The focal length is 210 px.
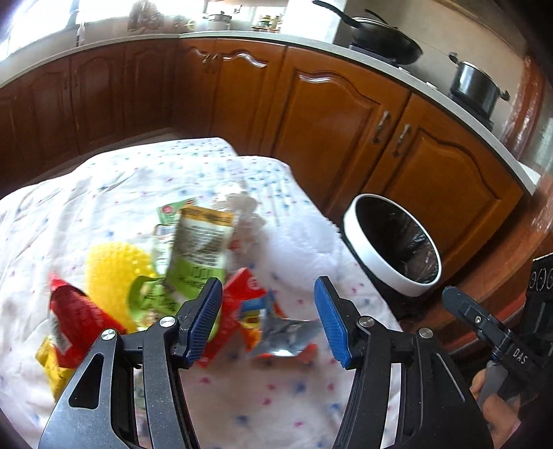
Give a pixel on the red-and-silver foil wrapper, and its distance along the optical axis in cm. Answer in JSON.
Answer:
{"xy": [272, 327], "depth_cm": 14.8}

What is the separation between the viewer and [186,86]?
1.02m

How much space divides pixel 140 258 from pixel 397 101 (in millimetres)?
656

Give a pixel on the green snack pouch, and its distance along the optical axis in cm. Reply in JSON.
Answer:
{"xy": [198, 249], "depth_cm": 16.5}

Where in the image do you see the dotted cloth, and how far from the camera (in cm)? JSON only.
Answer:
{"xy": [276, 397], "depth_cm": 14.0}

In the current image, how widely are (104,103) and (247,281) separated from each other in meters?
1.42

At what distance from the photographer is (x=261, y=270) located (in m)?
0.23

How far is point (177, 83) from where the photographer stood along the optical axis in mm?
1070

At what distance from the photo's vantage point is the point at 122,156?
405mm

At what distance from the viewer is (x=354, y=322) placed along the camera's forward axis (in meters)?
0.08

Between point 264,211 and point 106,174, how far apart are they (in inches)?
10.57

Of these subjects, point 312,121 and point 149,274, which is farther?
point 312,121

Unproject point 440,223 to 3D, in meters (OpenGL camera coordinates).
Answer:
(0.529, 0.010, -0.488)

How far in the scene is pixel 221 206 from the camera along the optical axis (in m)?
0.20

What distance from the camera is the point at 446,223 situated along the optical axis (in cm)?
47.4

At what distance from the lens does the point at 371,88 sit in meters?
0.46

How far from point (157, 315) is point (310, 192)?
29.41 inches

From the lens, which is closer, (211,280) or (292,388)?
(211,280)

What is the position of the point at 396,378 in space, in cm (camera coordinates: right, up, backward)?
(14.7, -17.0, -16.0)

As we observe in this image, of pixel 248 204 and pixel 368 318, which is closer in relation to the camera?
pixel 368 318
